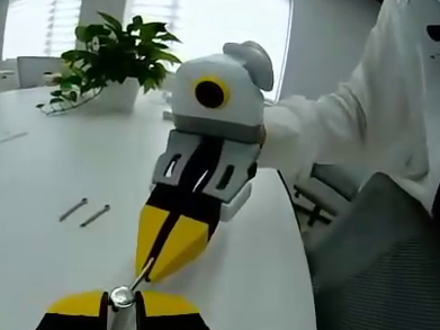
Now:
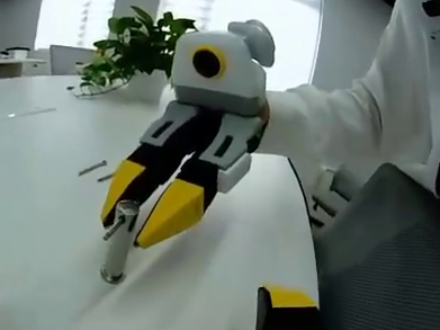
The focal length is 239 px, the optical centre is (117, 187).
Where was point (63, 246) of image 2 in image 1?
hidden
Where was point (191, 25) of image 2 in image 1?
[162, 28]
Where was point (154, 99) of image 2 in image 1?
[127, 108]
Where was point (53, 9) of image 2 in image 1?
[19, 18]
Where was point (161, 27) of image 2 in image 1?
[130, 32]
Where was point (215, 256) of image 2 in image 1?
[213, 297]
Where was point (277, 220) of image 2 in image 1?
[270, 238]
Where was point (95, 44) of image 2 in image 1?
[63, 55]
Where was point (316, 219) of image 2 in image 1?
[298, 204]
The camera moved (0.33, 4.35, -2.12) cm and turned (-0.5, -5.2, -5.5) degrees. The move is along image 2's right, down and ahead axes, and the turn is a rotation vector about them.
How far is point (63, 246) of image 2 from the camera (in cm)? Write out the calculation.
Match in image 1: hidden, so can't triangulate
Depth by eye ≈ 18.5 cm
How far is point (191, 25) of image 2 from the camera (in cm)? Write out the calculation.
Match in image 1: (162, 28)
Lens distortion: too large to triangulate
Depth by eye ≈ 65.6 cm
